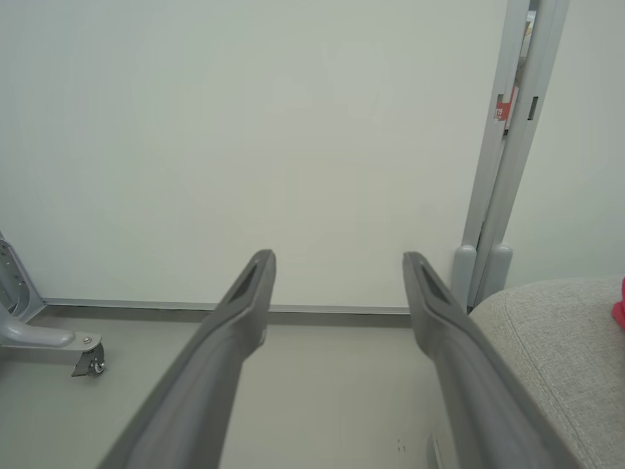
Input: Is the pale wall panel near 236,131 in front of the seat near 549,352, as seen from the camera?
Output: No
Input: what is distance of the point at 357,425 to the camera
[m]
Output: Close to 0.542 metres.
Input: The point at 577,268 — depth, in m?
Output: About 0.595 metres.
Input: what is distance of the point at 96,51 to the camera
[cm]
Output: Roughly 49.7 centimetres.
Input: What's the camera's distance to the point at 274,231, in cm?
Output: Around 62.1 centimetres.
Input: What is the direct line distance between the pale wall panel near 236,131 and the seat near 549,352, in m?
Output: Somewhere around 0.510 metres.
